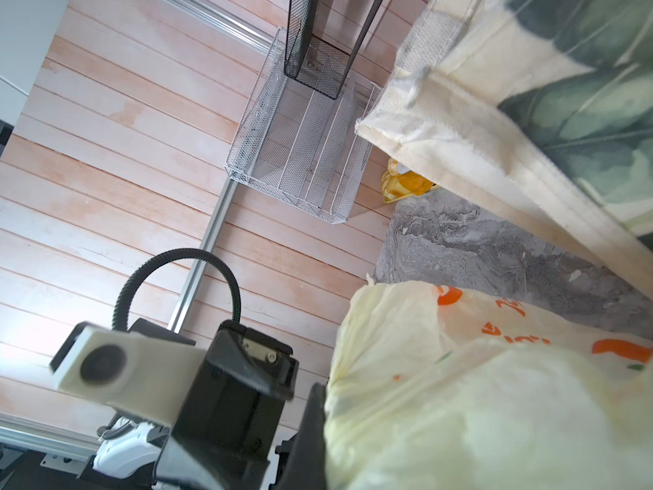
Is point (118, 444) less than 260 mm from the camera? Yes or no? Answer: no
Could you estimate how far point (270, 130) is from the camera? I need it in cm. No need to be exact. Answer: 68
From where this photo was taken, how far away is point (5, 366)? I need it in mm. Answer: 626
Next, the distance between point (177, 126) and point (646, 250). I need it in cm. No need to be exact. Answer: 84
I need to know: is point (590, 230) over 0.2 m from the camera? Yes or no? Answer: no
